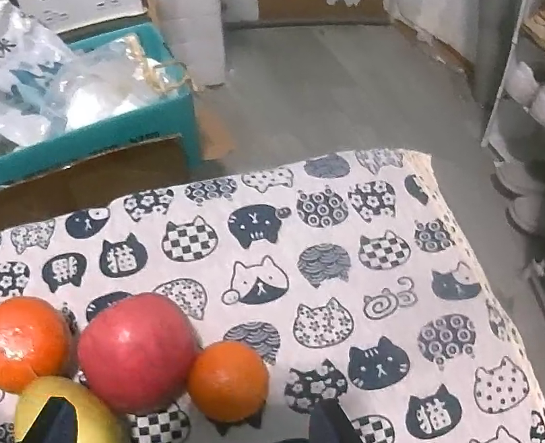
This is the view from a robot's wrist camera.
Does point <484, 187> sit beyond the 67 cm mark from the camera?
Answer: Yes
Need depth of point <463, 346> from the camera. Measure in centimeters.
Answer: 24.9 cm
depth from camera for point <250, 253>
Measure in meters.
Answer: 0.313 m
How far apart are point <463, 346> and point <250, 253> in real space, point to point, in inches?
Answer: 6.7 in
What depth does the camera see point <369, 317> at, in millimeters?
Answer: 281 mm
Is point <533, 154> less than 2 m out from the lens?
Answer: Yes
